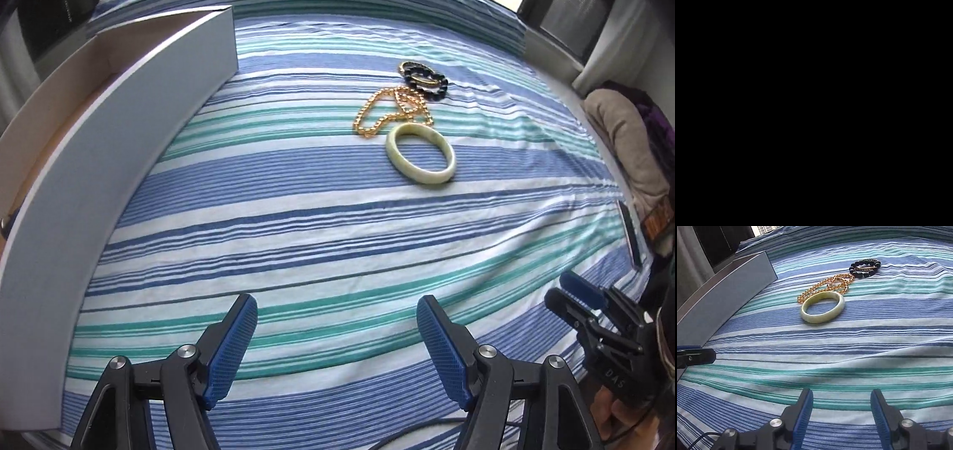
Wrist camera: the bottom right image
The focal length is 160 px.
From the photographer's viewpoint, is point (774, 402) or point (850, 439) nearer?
point (850, 439)

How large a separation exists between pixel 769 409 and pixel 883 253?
0.457 m

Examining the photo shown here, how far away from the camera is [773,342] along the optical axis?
0.260 m

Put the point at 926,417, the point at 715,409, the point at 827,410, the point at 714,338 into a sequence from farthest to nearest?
the point at 714,338 > the point at 715,409 > the point at 827,410 > the point at 926,417

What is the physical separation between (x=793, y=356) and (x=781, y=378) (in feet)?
0.126

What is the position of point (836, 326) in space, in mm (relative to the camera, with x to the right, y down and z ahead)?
(31, -17, 235)

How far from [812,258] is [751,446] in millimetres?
540

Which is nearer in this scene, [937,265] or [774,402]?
[774,402]

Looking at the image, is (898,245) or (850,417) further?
(898,245)

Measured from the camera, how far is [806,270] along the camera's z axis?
431 mm

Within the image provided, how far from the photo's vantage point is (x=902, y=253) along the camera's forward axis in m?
0.354

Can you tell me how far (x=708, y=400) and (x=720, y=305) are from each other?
0.801 ft

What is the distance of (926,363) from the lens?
0.487 ft

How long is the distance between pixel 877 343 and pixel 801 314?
13.7 centimetres

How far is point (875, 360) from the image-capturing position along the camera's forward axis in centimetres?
17.0

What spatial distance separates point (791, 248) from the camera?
634mm

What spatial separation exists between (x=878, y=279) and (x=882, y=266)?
7.0cm

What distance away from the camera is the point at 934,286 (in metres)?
0.231

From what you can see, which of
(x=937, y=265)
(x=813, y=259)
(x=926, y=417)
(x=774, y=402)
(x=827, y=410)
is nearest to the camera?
(x=926, y=417)

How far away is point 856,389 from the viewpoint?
0.161 m

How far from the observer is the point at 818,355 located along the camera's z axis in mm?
211

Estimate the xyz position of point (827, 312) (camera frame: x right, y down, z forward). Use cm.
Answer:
(1.9, -3.9, 24.6)

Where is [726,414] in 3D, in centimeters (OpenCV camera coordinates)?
(-13.7, 10.8, 19.3)
